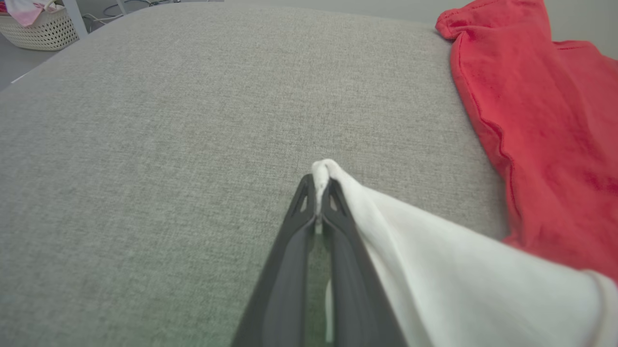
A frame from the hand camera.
How far into the scene is the surface at (524, 166), counting from the camera (millimetres)? No need to be exact.
123
Determine the distance from the surface at (301, 248) to the surface at (409, 137). (Unit: millimetres) No need to be exact.
106
Please tell me the depth of the surface at (403, 60) as seen from the camera. (Unit: millimetres) No need to be exact.
200
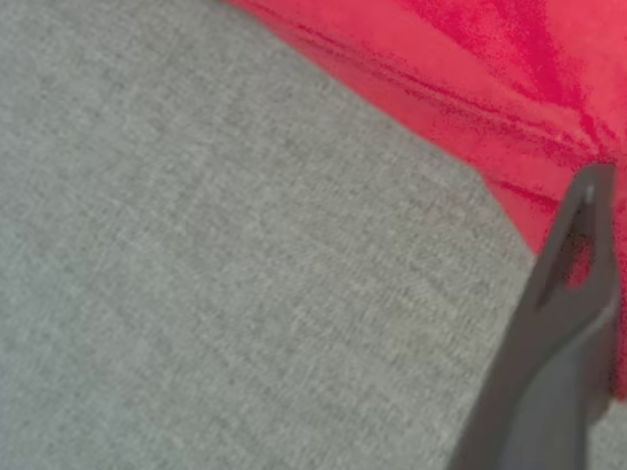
How far into the scene is the surface at (422, 0), counting from the camera (millimetres)? No need to be exact.
151
Determine the distance from the surface at (507, 209) to the surface at (584, 39). (Unit: millimetres) No need to be exact.
35
Please tell me the depth of the surface at (507, 209) as seen from the camera. (Unit: millimetres) No need to be exact.
146
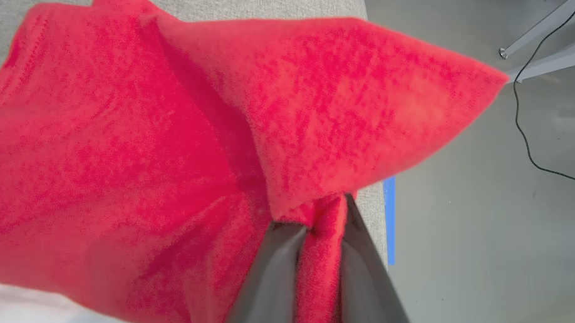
How far into the scene is the surface at (22, 71), counting from the camera (millimetres)? No need to be exact.
145
Determine the distance from the surface at (495, 216) to the red-and-white jersey T-shirt @ (92, 148). (Unit: millimetres) No need to be exact.
975
Please tell me the depth of the red-and-white jersey T-shirt @ (92, 148) as seen from the camera. (Unit: millimetres) No need to be exact.
143
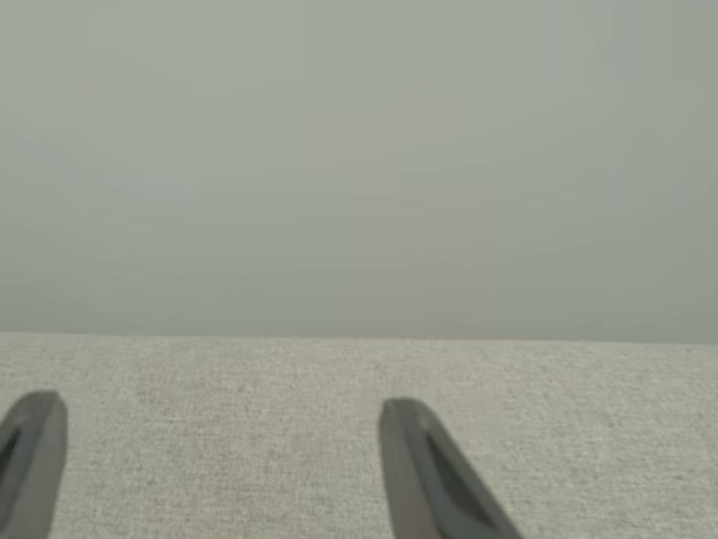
How far into the scene is the pale wall @ (195, 13), counting from the camera (millimetres)? No need to be exact.
519
Determine the distance from the pale wall @ (195, 13) to the surface at (162, 3). (Unit: millimetres) No need to be exact.
23
Please tell me the depth of the surface at (582, 106) as seen from the camera. (Unit: millimetres) No need to be exact.
565
